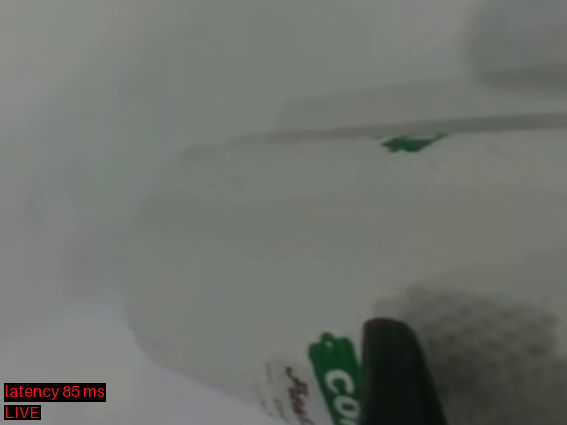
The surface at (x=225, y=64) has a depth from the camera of 9 inches.
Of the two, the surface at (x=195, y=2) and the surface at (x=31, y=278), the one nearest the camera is the surface at (x=195, y=2).
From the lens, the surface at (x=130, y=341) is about 10 inches away.
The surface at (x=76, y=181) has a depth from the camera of 10 inches.
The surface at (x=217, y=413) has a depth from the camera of 9 inches.
